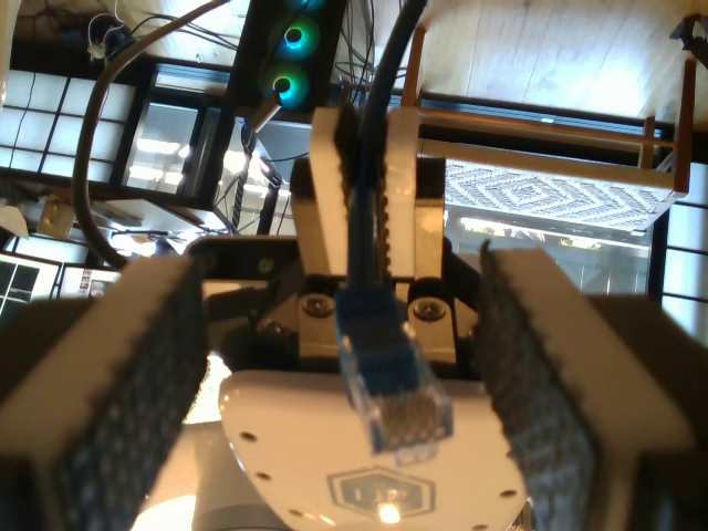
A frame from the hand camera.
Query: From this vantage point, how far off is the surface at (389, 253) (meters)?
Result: Relative to the camera, the surface at (389, 253) sits at a depth of 0.17 metres.
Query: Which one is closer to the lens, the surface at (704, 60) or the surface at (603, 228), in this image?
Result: Depth-wise, of the surface at (704, 60) and the surface at (603, 228), the nearer is the surface at (704, 60).
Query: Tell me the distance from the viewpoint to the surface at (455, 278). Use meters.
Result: The surface at (455, 278) lies at roughly 0.18 metres from the camera.
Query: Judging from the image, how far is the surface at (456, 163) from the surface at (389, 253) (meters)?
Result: The 3D distance between the surface at (456, 163) and the surface at (389, 253) comes to 1.89 metres.
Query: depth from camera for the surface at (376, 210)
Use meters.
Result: The estimated depth of the surface at (376, 210) from the camera is 0.16 metres.
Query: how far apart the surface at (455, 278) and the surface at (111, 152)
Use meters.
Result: Taking depth into account, the surface at (455, 278) and the surface at (111, 152) are 2.53 metres apart.
